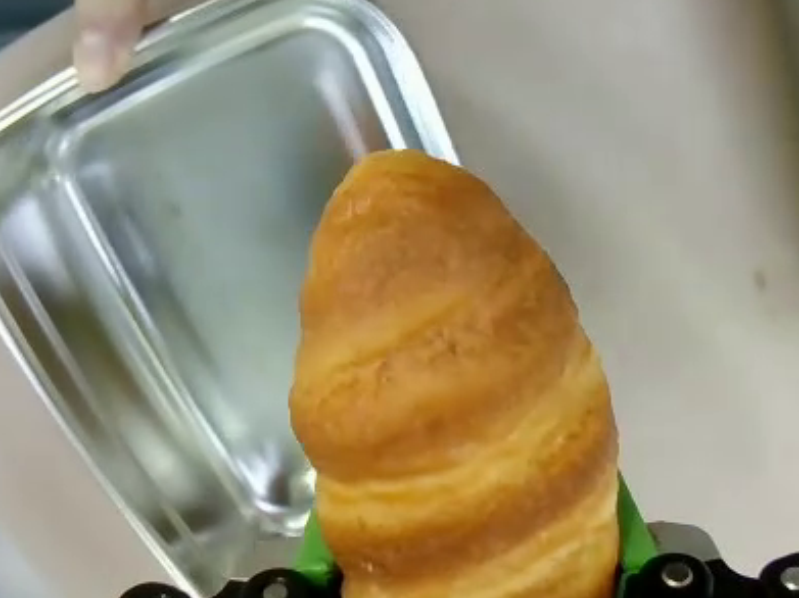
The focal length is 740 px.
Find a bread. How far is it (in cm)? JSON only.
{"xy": [452, 417], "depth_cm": 9.7}
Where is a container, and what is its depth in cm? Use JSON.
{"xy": [135, 219], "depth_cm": 22.3}
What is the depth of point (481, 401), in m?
0.098
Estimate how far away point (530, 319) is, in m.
0.103
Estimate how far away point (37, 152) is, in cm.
19.5
